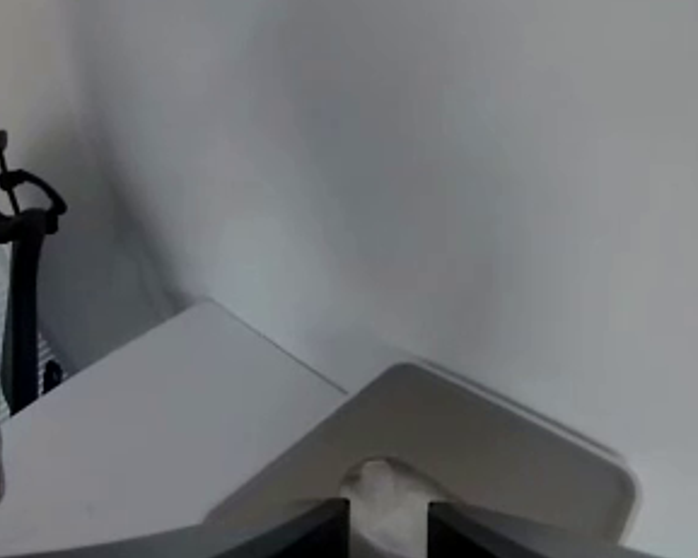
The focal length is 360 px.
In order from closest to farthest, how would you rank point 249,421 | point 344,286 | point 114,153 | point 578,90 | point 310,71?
point 578,90, point 310,71, point 344,286, point 249,421, point 114,153

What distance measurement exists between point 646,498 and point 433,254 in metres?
0.141

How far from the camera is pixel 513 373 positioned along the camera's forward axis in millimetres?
142

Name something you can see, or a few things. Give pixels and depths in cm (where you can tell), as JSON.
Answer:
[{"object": "box", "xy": [537, 445], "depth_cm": 12.6}, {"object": "tissue", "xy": [380, 491]}]

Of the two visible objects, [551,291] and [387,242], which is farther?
[387,242]

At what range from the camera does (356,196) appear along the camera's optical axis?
0.174 metres

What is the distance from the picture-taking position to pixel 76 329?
36.97 inches

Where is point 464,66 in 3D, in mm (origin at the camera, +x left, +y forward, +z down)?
(-36, 109, -70)

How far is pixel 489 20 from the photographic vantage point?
0.096m

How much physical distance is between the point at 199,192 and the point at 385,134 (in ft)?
0.791

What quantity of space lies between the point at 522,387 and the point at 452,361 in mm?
37

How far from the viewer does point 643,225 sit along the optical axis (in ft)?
0.282

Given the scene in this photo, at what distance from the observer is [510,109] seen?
0.104m

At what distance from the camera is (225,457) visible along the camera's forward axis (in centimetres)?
24.3

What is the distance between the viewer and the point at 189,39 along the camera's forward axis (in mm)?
231

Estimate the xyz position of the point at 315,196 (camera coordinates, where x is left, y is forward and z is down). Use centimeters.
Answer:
(1.9, 19.8, -4.5)

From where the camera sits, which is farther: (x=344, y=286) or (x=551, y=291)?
(x=344, y=286)

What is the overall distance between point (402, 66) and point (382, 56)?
0.034 feet
